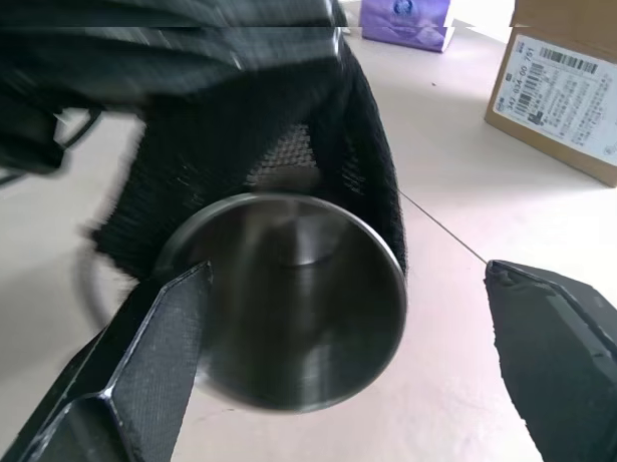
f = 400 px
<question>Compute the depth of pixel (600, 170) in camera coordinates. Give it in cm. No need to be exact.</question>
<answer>30</answer>
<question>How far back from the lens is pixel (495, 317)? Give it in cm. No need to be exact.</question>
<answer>9</answer>
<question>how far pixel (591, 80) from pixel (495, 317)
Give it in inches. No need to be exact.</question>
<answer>11</answer>
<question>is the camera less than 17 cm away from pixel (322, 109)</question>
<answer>Yes.</answer>
